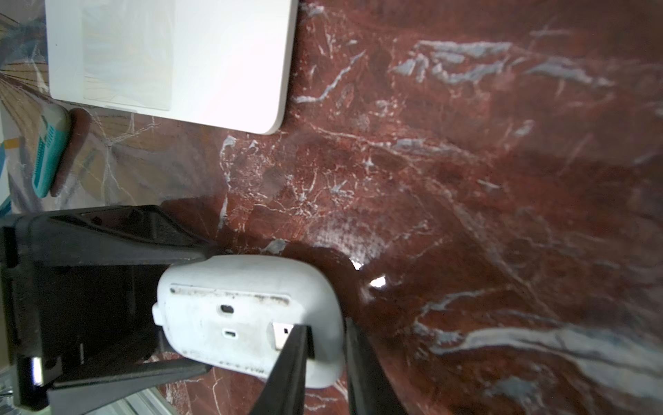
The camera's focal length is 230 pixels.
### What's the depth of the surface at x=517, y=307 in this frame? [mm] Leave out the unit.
80

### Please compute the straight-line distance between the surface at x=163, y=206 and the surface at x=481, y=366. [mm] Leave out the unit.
213

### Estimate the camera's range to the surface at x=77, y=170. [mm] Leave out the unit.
255

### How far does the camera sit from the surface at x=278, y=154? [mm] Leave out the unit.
122

